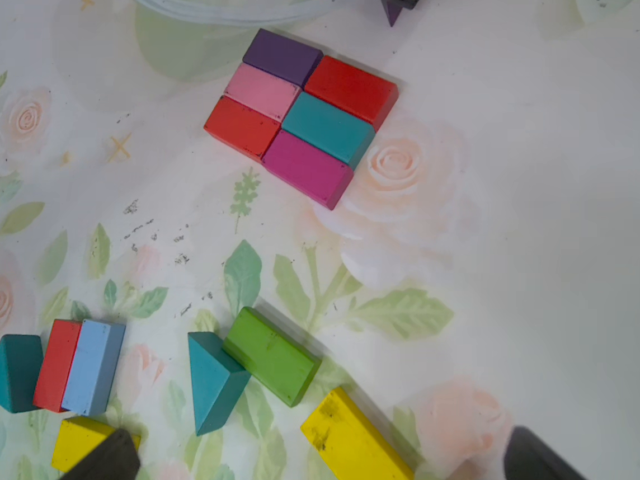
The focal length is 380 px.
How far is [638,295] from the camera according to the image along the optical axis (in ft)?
0.642

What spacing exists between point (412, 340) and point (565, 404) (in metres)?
0.081

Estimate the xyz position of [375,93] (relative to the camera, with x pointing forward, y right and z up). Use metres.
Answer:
(0.250, 0.037, 0.092)

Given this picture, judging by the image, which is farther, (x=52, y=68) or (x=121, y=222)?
(x=52, y=68)

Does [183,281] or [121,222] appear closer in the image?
[183,281]

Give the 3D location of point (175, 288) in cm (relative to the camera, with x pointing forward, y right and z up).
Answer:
(28.3, -10.9, -3.4)

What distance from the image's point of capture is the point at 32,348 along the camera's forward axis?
0.302 m

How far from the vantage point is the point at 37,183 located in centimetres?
35.5

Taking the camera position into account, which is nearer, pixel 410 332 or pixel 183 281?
pixel 410 332

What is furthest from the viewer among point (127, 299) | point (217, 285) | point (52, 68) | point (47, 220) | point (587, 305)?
point (52, 68)

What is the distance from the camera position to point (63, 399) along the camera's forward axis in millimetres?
276

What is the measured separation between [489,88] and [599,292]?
130 mm

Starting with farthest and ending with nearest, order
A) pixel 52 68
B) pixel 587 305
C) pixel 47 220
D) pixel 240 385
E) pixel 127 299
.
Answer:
pixel 52 68
pixel 47 220
pixel 127 299
pixel 240 385
pixel 587 305

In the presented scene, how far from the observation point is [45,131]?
36.8cm

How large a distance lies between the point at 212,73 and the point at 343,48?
0.376ft

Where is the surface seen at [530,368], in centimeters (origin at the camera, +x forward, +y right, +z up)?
(20.4, 11.3, -6.4)

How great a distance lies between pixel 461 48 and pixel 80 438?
36.4cm

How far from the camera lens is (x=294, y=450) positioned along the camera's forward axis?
0.233m

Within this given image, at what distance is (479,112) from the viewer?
9.46 inches

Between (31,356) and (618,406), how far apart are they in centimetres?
39.4

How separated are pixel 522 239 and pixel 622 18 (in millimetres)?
141

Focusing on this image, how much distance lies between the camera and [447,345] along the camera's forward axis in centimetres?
21.9

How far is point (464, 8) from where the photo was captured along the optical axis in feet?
0.846
